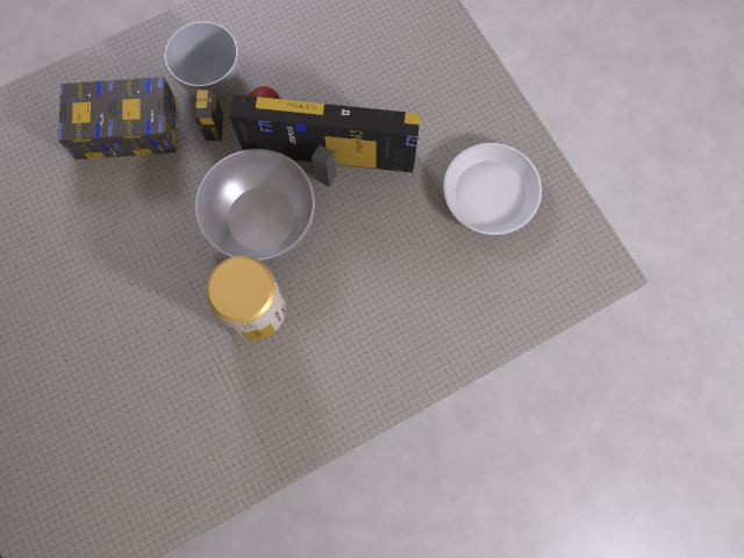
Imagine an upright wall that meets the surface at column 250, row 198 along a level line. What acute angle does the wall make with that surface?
90°.
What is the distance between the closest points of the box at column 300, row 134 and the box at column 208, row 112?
3 cm.
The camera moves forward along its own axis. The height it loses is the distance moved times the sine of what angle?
75°.
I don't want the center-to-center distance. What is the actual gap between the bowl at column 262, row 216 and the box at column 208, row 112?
5 cm.
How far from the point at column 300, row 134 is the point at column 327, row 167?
5 cm.
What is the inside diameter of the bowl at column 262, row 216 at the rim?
14 cm.
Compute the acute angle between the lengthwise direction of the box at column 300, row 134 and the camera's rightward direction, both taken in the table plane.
6°.
